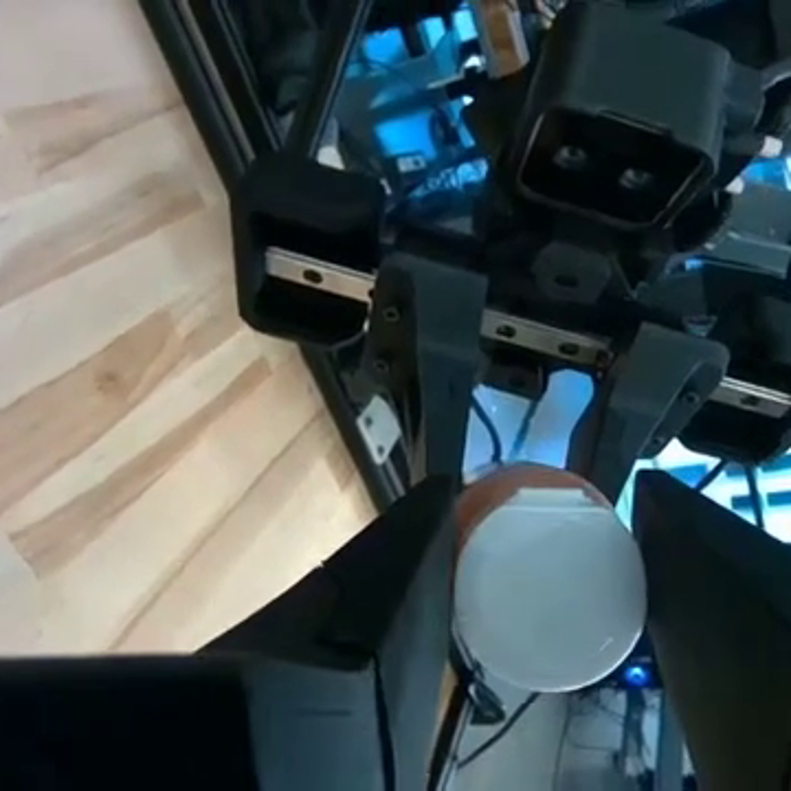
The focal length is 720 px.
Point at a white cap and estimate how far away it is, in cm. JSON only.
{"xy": [548, 576], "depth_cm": 9.3}
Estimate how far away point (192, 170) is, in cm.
51.3
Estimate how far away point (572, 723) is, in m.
3.342
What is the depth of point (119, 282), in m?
0.439
